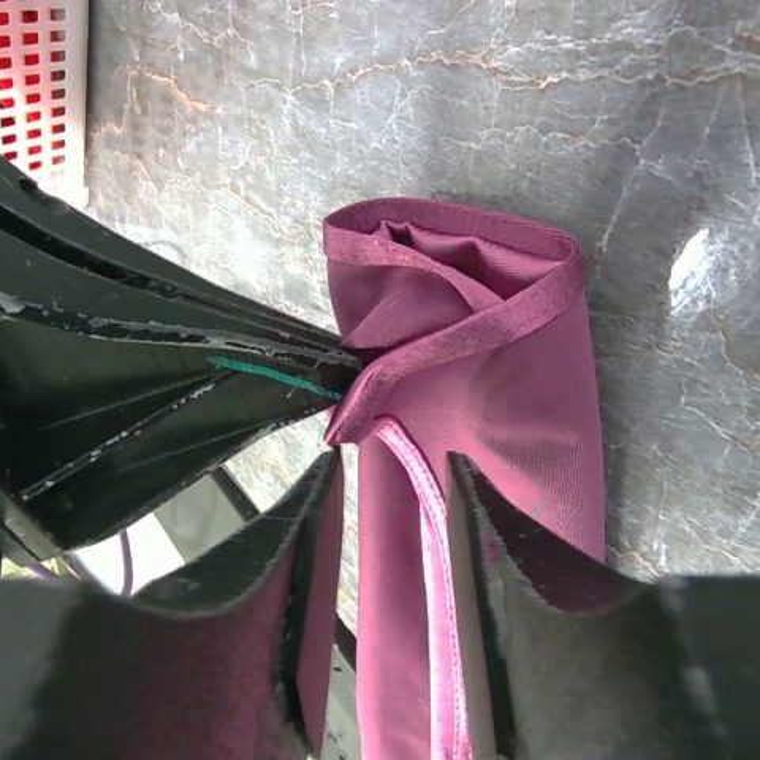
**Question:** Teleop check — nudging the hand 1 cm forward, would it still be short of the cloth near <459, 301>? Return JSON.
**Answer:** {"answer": true}

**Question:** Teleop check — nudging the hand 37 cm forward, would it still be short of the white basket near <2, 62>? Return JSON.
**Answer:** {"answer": false}

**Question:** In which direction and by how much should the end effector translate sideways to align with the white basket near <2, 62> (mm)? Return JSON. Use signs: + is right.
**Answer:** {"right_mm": -185}

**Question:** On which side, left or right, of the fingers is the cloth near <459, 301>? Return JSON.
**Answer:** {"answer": "right"}

